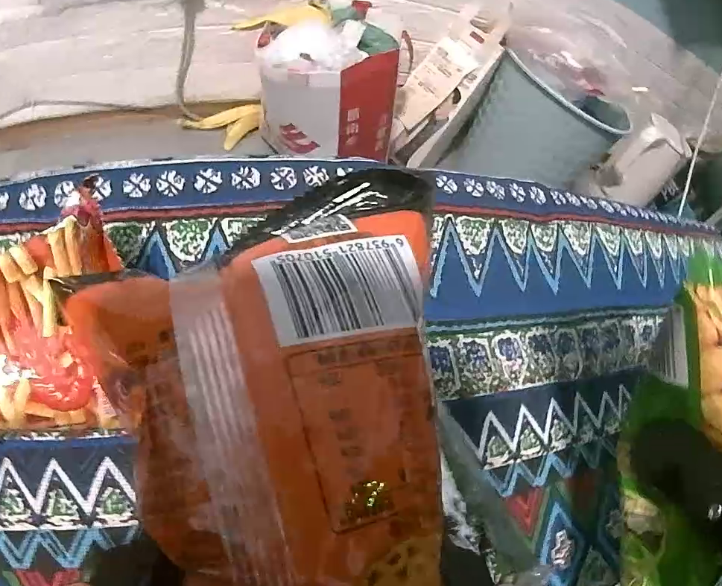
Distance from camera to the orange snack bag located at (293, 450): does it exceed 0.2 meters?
nope

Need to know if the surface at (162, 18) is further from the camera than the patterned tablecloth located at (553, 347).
yep

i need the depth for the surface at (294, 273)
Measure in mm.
around 81 millimeters

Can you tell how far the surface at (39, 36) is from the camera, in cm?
around 49.1 centimeters

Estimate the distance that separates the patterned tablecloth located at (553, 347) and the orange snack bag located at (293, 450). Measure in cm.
around 16.1 centimeters

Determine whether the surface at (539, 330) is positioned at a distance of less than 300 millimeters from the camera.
yep

